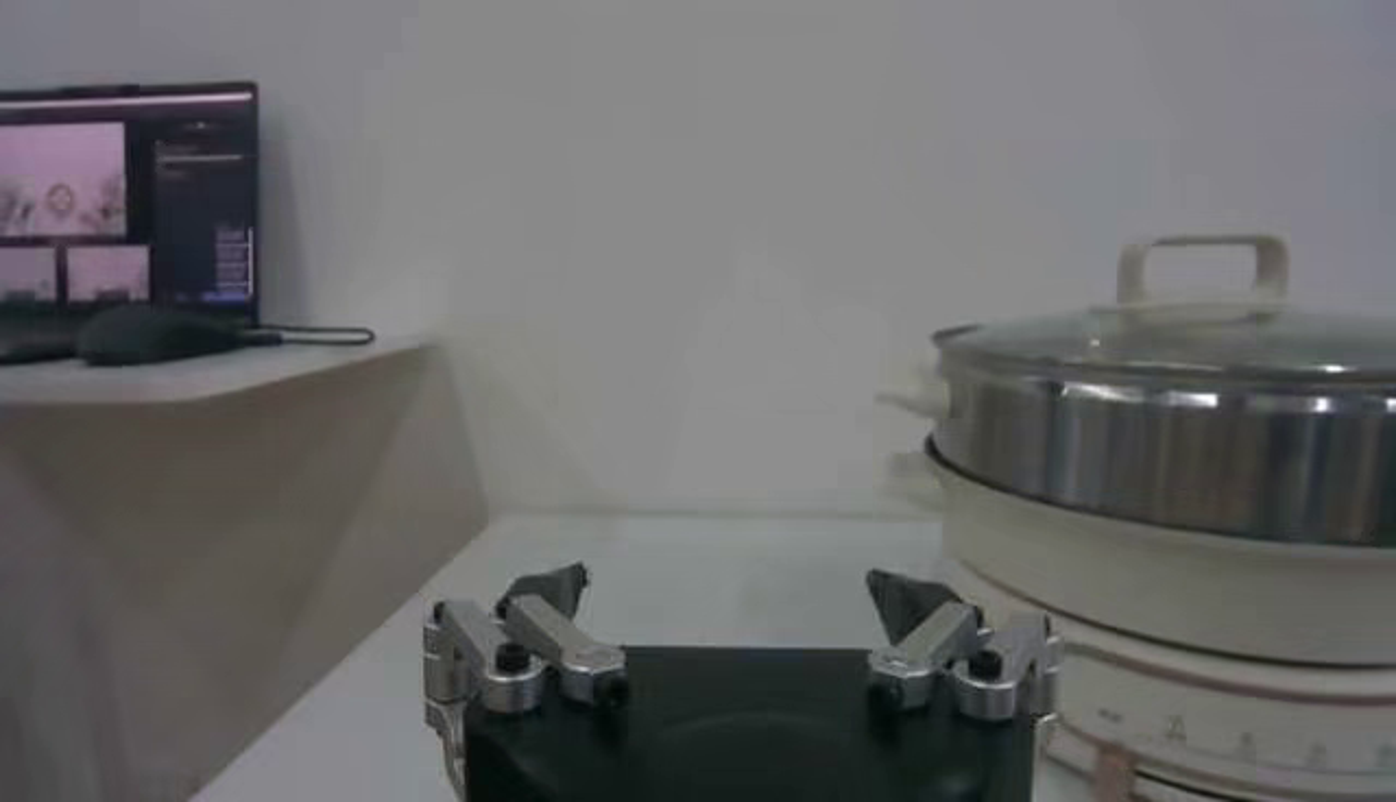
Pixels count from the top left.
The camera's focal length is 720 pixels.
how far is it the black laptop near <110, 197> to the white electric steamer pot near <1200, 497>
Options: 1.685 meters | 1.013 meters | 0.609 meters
1.013 meters
